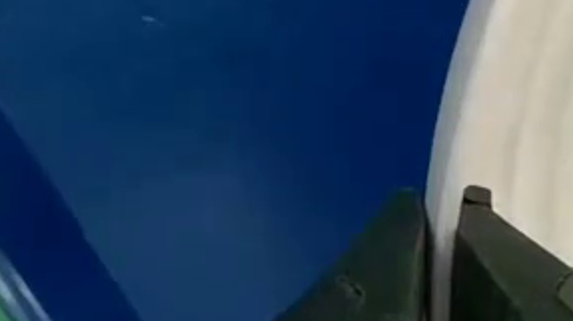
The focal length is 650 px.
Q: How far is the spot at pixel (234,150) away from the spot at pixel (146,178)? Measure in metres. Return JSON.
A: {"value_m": 0.029}
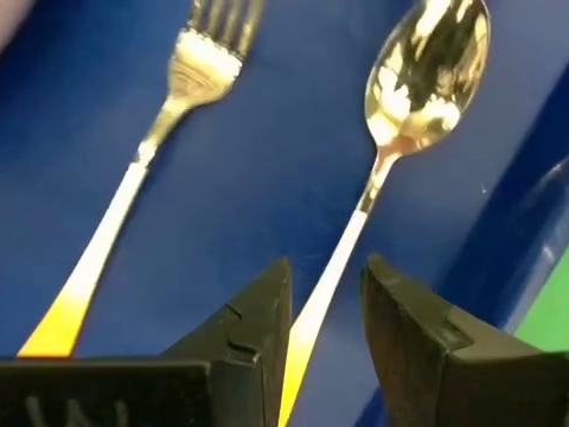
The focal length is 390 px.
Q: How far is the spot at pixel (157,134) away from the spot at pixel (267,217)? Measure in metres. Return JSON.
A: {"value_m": 0.053}
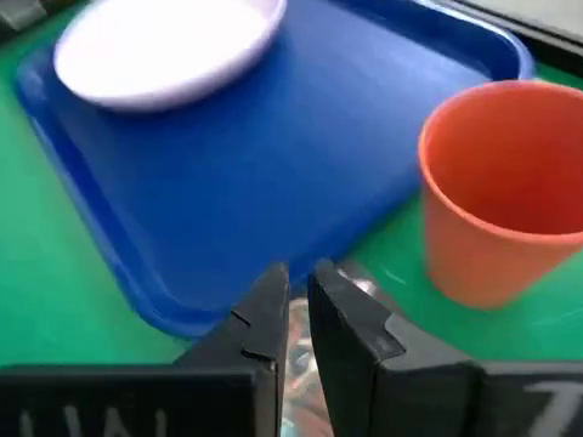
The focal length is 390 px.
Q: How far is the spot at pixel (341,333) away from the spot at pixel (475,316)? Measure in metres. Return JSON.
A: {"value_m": 0.190}
